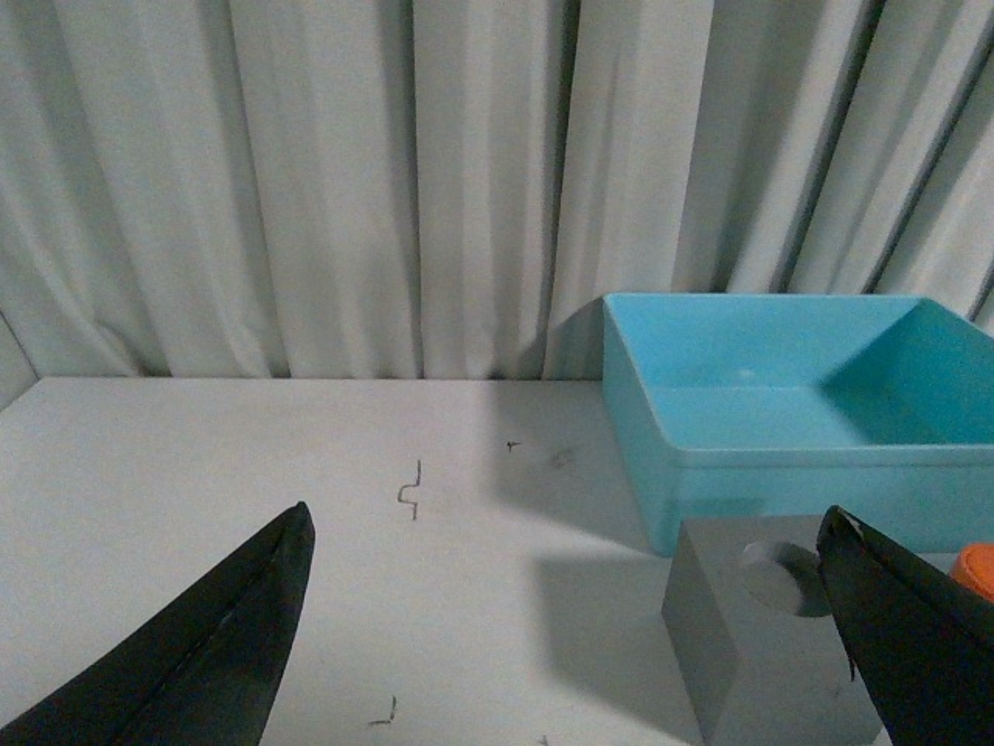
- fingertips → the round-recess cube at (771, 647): 23.9 centimeters
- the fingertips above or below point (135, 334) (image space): below
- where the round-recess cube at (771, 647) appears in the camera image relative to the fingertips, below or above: below
